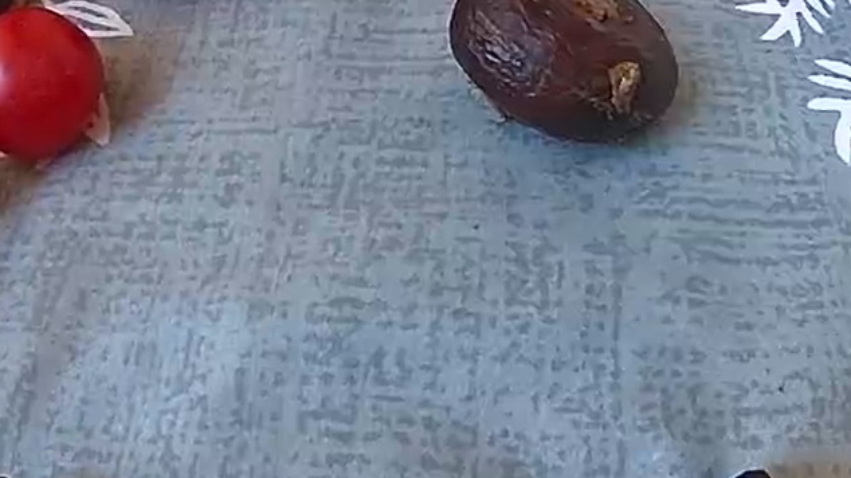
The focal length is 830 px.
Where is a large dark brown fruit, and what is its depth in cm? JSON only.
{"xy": [565, 51], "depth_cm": 12.7}
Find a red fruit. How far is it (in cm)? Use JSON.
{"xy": [28, 75], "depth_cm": 13.9}
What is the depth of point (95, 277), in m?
0.135
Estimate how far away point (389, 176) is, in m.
0.142
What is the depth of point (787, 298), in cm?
12.4
